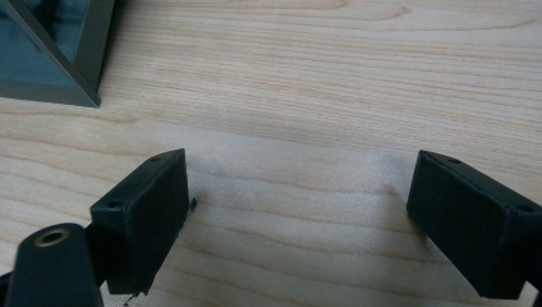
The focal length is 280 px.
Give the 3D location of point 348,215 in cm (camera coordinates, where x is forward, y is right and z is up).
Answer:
(10.0, 2.8, -2.2)

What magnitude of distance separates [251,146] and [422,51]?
10.0 cm

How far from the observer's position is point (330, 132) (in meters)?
0.117

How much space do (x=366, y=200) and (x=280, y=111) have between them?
5.1 centimetres

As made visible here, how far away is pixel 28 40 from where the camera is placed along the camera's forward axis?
116 millimetres

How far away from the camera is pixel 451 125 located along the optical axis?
11.8 cm

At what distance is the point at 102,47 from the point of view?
0.412ft

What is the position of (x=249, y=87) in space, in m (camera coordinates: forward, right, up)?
(0.128, -0.009, 0.031)

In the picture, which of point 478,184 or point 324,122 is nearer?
point 478,184

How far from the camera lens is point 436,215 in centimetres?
7.8

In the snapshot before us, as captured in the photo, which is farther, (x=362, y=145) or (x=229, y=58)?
(x=229, y=58)

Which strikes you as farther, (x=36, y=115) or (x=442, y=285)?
(x=36, y=115)

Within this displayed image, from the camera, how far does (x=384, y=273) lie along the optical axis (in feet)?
0.300

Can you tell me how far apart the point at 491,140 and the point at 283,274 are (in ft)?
0.334

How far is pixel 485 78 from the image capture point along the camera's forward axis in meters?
0.130

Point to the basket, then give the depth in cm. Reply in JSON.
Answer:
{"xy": [69, 70], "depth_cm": 10.6}

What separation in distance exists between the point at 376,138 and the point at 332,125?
0.019 meters

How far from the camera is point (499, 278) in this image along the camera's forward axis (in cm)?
6.2
